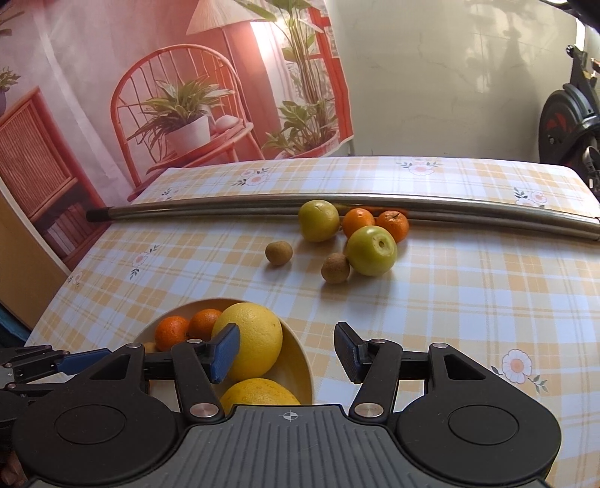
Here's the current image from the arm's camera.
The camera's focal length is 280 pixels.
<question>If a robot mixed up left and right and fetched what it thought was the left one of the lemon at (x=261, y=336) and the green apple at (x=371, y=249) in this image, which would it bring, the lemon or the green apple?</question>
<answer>the green apple</answer>
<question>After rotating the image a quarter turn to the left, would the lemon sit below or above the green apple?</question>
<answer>below</answer>
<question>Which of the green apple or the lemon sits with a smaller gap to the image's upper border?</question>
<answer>the green apple</answer>
